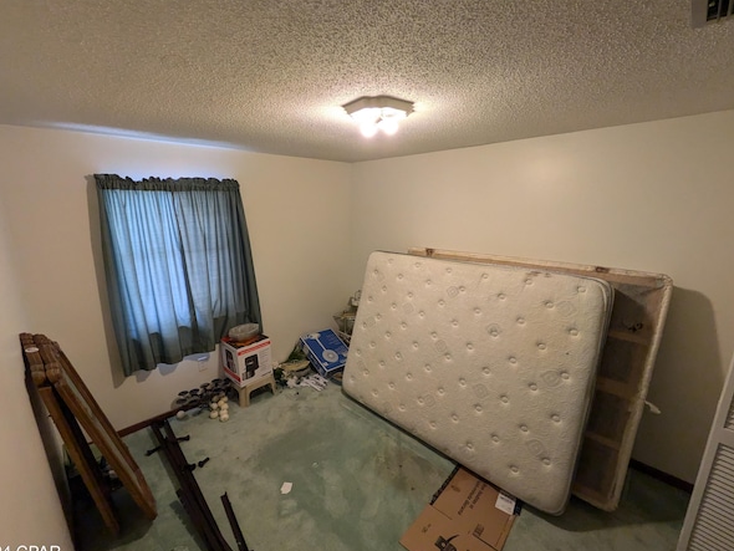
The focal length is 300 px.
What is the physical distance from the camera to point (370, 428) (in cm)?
242

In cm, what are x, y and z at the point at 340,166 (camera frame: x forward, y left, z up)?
(343, 31, 123)

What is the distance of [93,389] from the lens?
84.2 inches

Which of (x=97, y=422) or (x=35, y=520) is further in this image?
(x=97, y=422)

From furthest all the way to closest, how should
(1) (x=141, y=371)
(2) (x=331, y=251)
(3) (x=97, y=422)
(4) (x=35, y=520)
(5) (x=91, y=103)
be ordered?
(2) (x=331, y=251)
(1) (x=141, y=371)
(3) (x=97, y=422)
(5) (x=91, y=103)
(4) (x=35, y=520)

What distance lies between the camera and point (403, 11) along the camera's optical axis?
28.4 inches

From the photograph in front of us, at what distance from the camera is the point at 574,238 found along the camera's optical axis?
2.13 m

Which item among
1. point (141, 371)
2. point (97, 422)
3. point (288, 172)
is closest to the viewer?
point (97, 422)

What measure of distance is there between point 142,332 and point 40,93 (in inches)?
61.4

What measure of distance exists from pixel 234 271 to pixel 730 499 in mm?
3236

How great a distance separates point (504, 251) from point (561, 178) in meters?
0.62

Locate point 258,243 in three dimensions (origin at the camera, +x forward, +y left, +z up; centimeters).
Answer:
(289, 106, 31)

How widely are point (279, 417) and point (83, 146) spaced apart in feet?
7.89

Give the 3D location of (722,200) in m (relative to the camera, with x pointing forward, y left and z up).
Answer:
(1.67, -1.88, 0.39)

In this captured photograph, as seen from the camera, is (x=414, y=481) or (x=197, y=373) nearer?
(x=414, y=481)

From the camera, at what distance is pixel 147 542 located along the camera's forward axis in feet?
5.12

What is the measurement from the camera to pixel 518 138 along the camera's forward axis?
2.26 m

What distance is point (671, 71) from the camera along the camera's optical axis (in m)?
1.11

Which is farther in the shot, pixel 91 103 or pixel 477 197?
pixel 477 197

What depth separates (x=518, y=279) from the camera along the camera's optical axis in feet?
6.23

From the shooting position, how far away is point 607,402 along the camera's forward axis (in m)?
1.88

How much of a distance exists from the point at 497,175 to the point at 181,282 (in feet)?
8.71

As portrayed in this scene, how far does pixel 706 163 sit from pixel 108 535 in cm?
382
